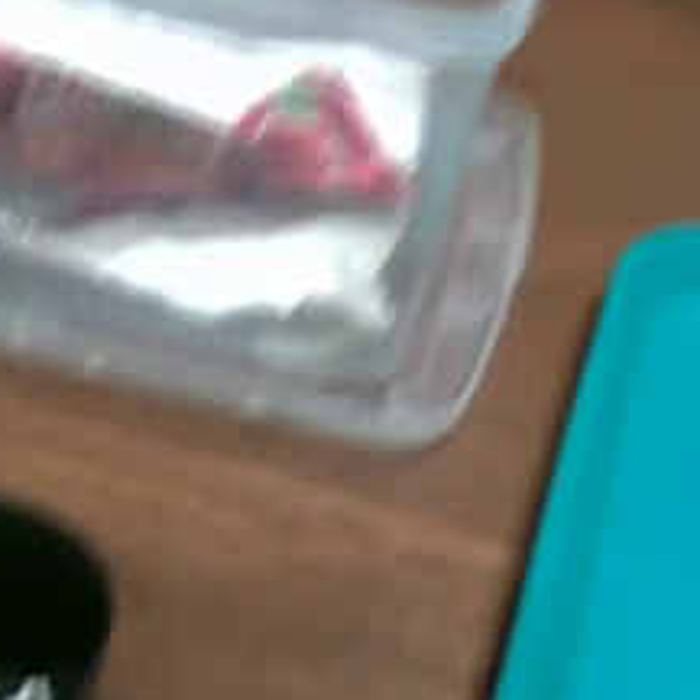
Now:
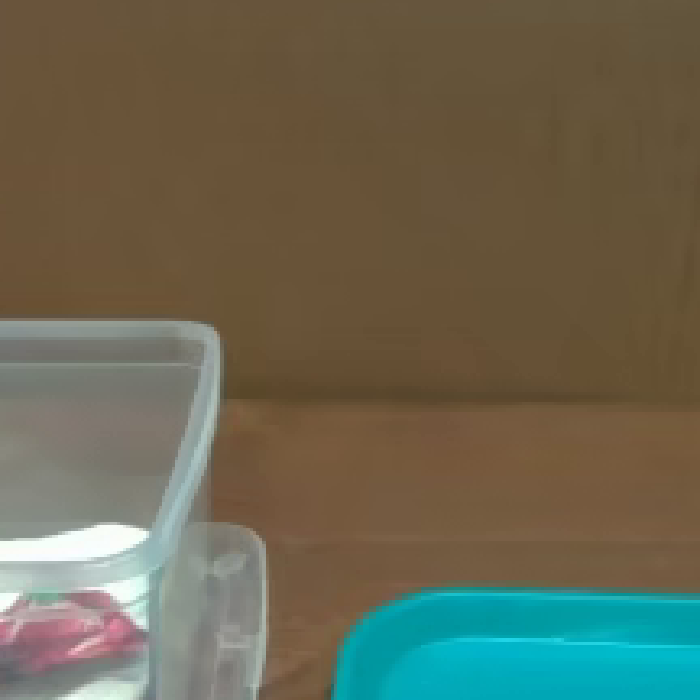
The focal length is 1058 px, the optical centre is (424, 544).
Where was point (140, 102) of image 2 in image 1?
out of view
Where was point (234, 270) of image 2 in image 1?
out of view
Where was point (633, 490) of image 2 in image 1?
out of view
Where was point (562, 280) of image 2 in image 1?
out of view
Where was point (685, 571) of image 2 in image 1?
out of view
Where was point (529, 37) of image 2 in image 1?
out of view
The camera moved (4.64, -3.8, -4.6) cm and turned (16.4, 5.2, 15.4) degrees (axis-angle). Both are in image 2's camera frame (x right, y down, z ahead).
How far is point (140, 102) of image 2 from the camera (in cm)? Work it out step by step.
In image 1: out of view, so can't triangulate
Estimated depth: about 53.2 cm
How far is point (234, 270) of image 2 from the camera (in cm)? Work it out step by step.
In image 1: out of view, so can't triangulate
Estimated depth: about 57.9 cm
